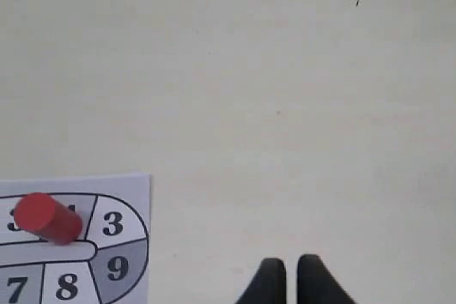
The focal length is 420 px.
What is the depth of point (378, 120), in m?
0.450
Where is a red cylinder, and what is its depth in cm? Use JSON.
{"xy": [39, 214], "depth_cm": 35.5}
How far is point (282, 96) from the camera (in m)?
0.457
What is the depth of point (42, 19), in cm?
48.0
